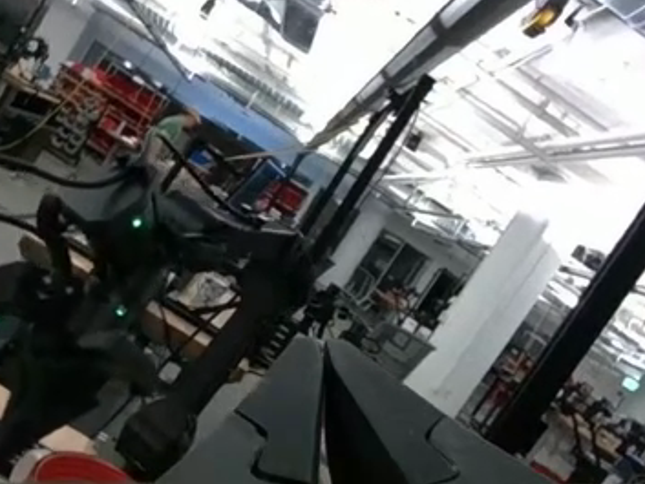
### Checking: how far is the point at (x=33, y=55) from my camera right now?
Looks like 5187 mm.

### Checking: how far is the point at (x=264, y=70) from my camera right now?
Looks like 5266 mm.

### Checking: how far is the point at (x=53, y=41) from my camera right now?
Looks like 5213 mm.

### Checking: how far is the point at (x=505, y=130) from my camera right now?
Looks like 4851 mm.

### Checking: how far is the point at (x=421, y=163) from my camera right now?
Looks like 5331 mm.

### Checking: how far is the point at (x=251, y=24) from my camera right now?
Looks like 5227 mm.

